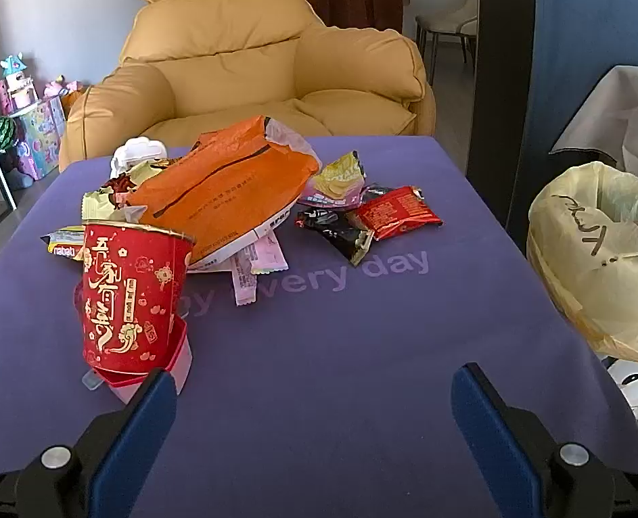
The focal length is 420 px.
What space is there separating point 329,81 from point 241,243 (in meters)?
0.717

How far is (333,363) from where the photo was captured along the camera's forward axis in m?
0.266

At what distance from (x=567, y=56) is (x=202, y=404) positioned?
2.479 feet

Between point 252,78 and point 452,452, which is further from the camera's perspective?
point 252,78

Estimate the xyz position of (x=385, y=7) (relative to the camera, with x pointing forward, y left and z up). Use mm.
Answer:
(1896, -358, 1331)

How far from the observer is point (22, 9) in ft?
5.373

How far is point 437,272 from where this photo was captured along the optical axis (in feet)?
1.106

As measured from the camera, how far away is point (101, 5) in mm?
2278

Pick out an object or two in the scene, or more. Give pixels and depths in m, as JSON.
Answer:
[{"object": "table", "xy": [316, 445], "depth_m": 0.218}, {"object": "yellow armchair", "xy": [249, 44], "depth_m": 1.034}, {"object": "orange bag", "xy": [229, 186], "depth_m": 0.312}, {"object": "red paper cup", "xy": [130, 301], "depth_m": 0.211}, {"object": "yellow bag", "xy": [621, 268], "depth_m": 0.293}, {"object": "red packet", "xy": [398, 210], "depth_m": 0.377}]

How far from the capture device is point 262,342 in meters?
0.280

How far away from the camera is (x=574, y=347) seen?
26.4cm

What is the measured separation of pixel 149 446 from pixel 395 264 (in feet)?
0.927

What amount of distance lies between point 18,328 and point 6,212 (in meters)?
1.810

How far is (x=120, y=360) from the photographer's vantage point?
21.1 centimetres

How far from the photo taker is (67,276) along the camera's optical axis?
13.28 inches

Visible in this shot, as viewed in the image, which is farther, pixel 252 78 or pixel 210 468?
pixel 252 78

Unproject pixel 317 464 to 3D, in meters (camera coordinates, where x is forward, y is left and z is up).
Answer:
(0.208, 0.000, -0.112)
